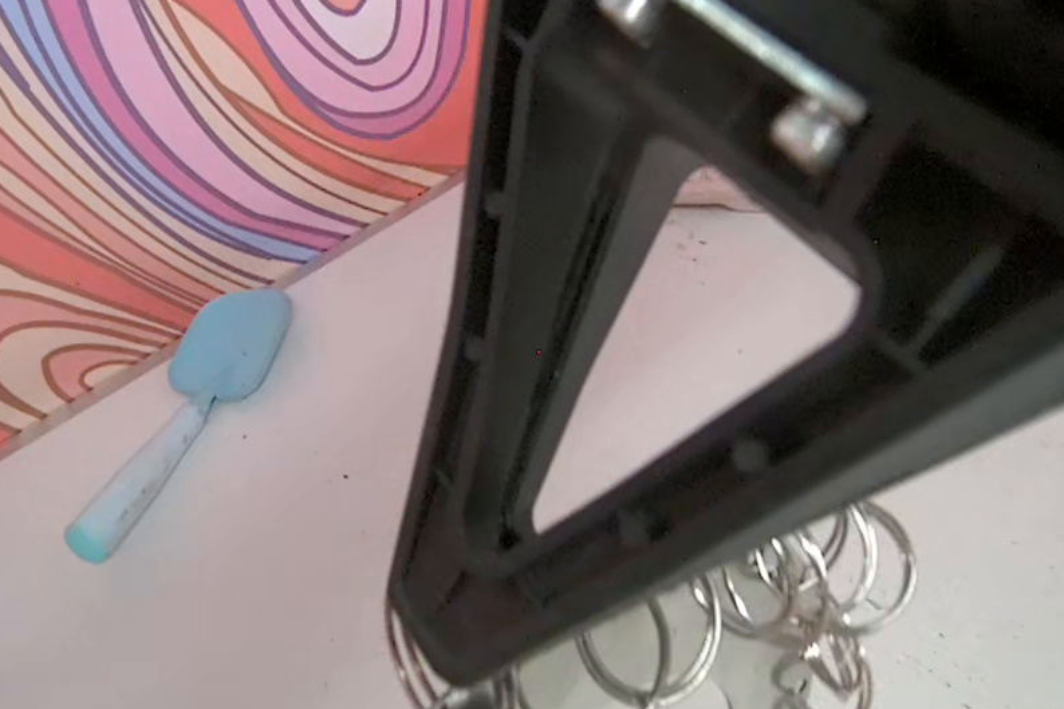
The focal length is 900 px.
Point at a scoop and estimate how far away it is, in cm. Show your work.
Position in the image: (225, 354)
Opposite edges: (101, 561), (263, 290)
Apparent size = √((263 - 101)² + (561 - 290)²) = 316 px
Actual size ≈ 19.3 cm
Distance from the camera = focal length × actual size / apparent size = 900 × 19.3 / 316 = 55.0 cm
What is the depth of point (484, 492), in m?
0.10
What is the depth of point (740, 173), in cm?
7.9
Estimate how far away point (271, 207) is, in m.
0.65
